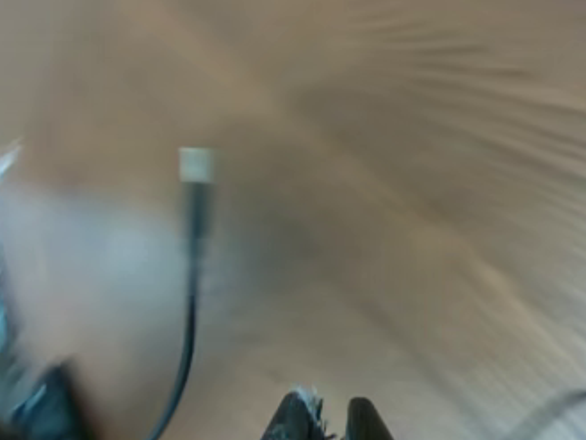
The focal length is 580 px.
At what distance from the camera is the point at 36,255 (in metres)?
0.756

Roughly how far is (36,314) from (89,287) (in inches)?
4.26

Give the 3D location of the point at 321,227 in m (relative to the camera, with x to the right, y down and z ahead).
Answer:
(0.023, 0.006, 0.457)

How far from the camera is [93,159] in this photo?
73.0 centimetres

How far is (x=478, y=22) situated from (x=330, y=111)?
13.8cm

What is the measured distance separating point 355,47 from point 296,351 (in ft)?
0.843

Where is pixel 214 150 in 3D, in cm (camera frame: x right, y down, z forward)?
(-7.6, -6.8, 57.6)

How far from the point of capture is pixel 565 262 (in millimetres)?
327

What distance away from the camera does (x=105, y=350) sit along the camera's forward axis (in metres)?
0.601

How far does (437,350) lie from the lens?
1.198 ft

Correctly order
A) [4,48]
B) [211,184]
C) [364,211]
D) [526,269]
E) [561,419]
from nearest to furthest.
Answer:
[561,419] → [526,269] → [364,211] → [211,184] → [4,48]

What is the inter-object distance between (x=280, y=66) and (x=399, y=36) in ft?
0.427

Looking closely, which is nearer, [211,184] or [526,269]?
[526,269]

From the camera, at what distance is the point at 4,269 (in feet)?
2.639

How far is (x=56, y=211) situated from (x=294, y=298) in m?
0.429

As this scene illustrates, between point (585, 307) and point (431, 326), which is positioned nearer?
point (585, 307)

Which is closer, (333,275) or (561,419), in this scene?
(561,419)

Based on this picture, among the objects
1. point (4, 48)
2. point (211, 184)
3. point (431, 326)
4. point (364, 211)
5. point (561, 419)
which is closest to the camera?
point (561, 419)

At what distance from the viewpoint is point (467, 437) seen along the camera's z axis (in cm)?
33.8

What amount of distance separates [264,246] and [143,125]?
0.270 metres

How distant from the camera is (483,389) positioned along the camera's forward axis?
339 mm

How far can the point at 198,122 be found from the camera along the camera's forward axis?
1.994 feet

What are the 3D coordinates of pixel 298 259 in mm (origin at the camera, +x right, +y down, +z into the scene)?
(5, 31, 465)
